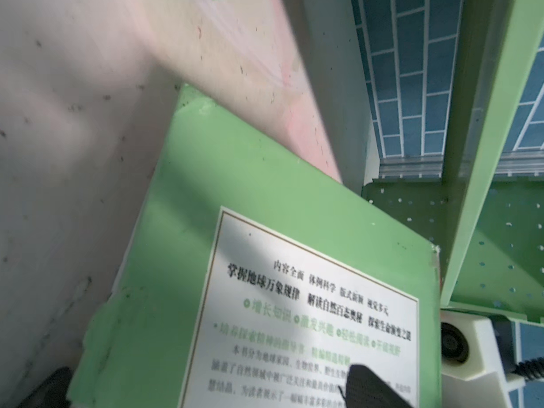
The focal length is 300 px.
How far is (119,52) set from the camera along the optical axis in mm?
99

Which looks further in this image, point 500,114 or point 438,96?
point 438,96

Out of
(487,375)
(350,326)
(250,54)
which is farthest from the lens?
(250,54)

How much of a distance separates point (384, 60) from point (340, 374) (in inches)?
22.55

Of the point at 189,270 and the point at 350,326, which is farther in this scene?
the point at 350,326

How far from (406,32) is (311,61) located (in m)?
0.317

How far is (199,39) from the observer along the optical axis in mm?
142

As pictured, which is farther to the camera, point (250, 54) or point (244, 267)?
point (250, 54)

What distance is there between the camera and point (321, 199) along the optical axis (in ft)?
0.483

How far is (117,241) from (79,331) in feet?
0.101

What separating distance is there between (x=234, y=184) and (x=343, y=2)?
1.370 feet

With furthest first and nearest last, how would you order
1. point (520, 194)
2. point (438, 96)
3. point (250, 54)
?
1. point (438, 96)
2. point (520, 194)
3. point (250, 54)

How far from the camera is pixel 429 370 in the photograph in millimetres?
169

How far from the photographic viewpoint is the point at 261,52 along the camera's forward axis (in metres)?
0.205

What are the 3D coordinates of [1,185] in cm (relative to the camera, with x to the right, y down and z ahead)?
(-7.2, -0.5, 6.6)

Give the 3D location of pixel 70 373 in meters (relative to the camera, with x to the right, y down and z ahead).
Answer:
(-0.060, 0.047, 0.076)

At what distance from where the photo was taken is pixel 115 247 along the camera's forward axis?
10.0cm

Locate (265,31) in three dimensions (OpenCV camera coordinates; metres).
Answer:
(-0.007, -0.110, 0.209)

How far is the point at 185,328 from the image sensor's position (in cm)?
8.7

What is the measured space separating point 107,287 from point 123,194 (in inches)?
1.26

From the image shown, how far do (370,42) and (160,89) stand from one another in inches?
20.82

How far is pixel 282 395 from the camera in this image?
10.8 centimetres

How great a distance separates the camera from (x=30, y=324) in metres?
0.073
